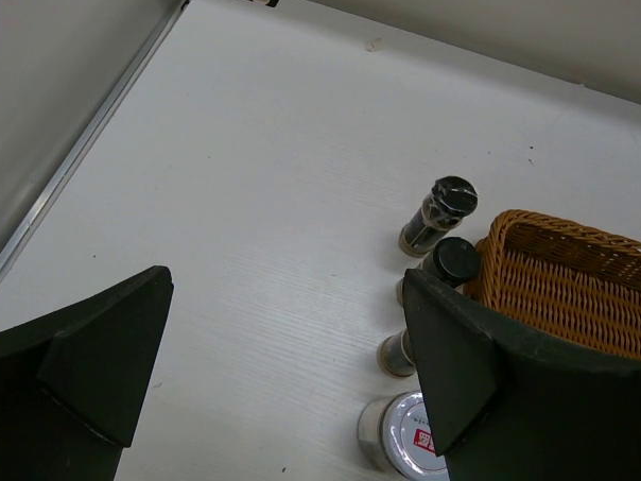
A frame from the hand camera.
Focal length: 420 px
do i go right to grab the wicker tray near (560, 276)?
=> Yes.
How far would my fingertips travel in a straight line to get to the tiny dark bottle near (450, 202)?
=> 25.7 centimeters.
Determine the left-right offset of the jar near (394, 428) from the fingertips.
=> Right by 7.1 centimeters.
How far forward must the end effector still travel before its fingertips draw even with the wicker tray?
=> 16.7 centimeters.
